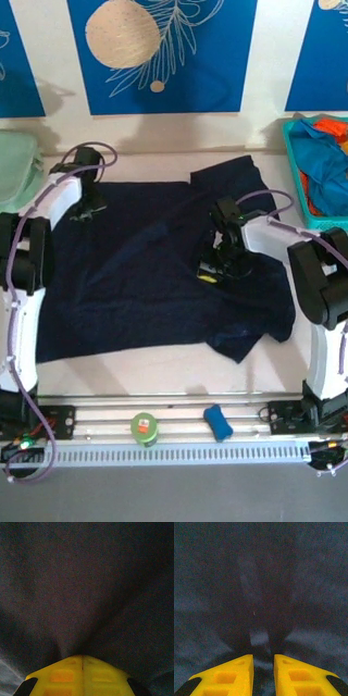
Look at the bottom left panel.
Not the pixel distance, the real one: how far is the cloth at (85, 594) from the surface at (54, 567) (centimeters)? Answer in a sentence. Answer: Measured point to point, the cloth at (85, 594) and the surface at (54, 567) are 1.9cm apart.
How far away does the cloth at (85, 594) sit from the point where this was shot (centimeters)? Answer in a sentence. Answer: The camera sees the cloth at (85, 594) at a depth of 6.8cm.
Tell me how far into the scene the surface at (25, 658) sits, measured from the camera. Give it in centimeters. Answer in a sentence. Answer: The surface at (25, 658) is at a depth of 12.0cm.
